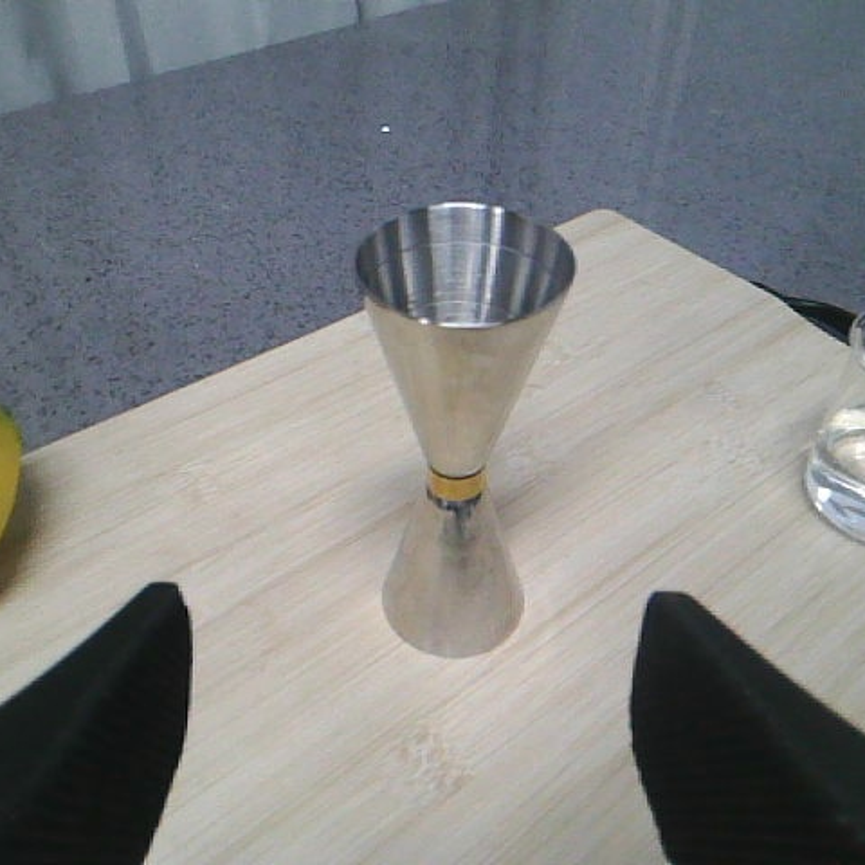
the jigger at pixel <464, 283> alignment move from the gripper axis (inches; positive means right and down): +0.5, -1.0
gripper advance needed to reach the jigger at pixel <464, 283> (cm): 9.9
